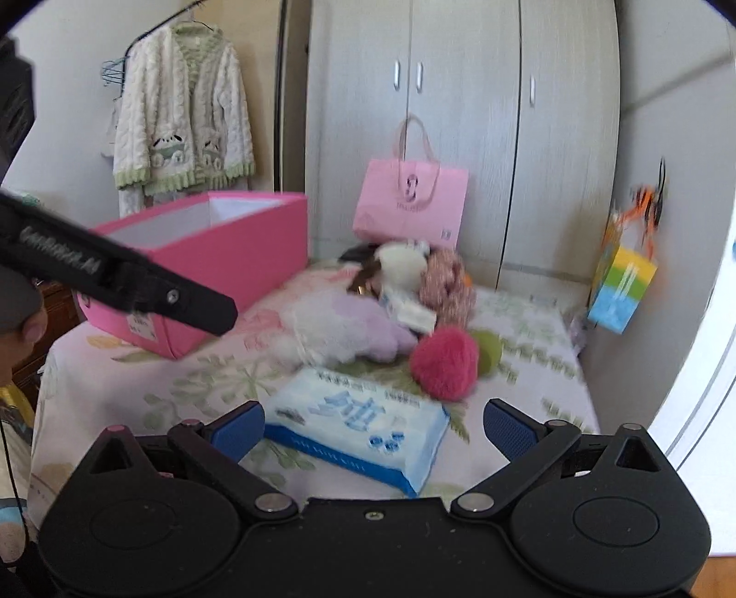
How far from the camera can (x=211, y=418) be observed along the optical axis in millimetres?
227

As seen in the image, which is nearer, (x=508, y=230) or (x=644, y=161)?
(x=644, y=161)

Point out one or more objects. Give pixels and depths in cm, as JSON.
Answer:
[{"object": "pink paper bag", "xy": [410, 205], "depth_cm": 95.2}, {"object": "white-and-lilac plush", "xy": [341, 327], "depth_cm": 26.7}, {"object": "coloured bag", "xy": [621, 285], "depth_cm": 60.6}, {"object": "red fuzzy ball", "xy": [444, 364], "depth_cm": 25.1}, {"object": "cream plush toy", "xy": [400, 262], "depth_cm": 39.6}, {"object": "open pink box", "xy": [230, 258], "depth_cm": 33.2}]

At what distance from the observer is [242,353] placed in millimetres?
306

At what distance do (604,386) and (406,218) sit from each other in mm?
738

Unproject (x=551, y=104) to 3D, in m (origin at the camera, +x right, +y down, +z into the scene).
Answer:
(0.548, -0.682, 0.787)

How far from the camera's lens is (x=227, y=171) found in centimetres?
110.3

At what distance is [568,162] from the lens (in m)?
0.859

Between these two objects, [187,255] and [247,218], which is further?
[247,218]

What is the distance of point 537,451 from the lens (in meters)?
0.076

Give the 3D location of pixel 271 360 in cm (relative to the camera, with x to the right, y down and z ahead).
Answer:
(-9.2, 3.1, 30.0)

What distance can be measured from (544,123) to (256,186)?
1.113 meters

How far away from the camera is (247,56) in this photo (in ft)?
3.334

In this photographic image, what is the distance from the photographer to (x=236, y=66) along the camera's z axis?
0.940 m

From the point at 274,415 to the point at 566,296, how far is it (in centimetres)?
113.3

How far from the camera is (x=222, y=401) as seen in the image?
24.7 centimetres

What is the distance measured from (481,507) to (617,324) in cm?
81.8
